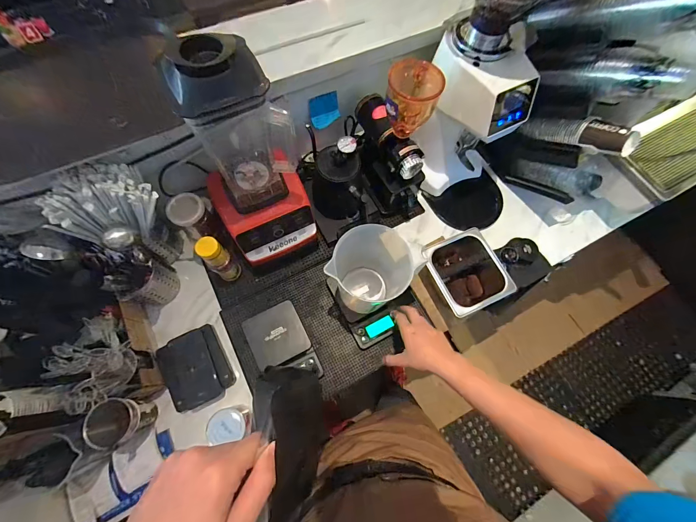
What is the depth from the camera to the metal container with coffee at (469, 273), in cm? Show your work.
Edge pixels: (451, 236), (488, 306)
Physical span parallel to the image plane: about 19.8 cm
Apparent span = sqrt((488 - 451)^2 + (306 - 236)^2) = 79 px
Focal length: about 300 px
Distance = focal length * physical span / apparent span = 300 * 19.8 / 79 = 75.2 cm
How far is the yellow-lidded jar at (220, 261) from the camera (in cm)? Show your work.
Edge pixels: (200, 238), (235, 280)
Physical span parallel to the image plane: about 12.4 cm
Apparent span = sqrt((235 - 200)^2 + (280 - 238)^2) = 55 px
Distance = focal length * physical span / apparent span = 300 * 12.4 / 55 = 67.6 cm
